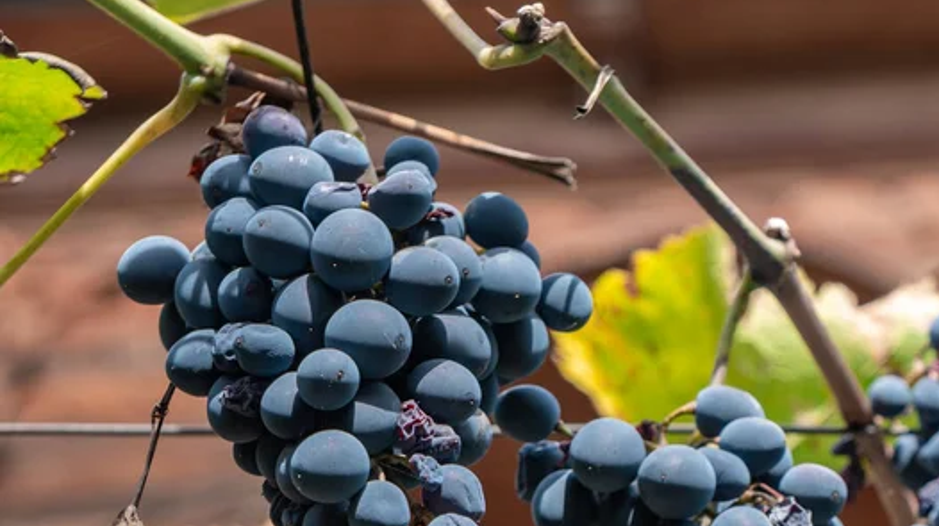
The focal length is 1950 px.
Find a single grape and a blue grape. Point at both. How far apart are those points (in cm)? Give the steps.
Single grape: at (288, 175), depth ≈ 38.2 cm
Blue grape: at (370, 337), depth ≈ 36.3 cm
Difference in the image plane ≈ 3.6 cm
Depth difference = 38.2 − 36.3 = 1.9 cm
Distance = √(difference in the image plane² + depth difference²) = √(3.6² + 1.9²) = 4.1 cm
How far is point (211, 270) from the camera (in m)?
0.384
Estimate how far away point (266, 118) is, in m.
0.396
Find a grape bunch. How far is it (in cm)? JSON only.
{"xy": [354, 352], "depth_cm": 36.3}
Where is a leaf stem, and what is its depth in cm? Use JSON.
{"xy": [293, 73], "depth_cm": 42.4}
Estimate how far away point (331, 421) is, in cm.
36.6
